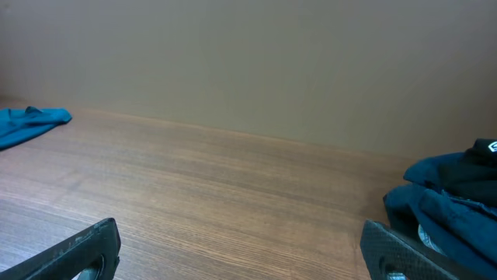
The left/right gap between the gripper fingers and the cloth at (468, 175) measures 25.7 centimetres right.
Only counting the approach direction, the cloth at (468, 175) is forward of the fingertip plane by 17.6 centimetres.
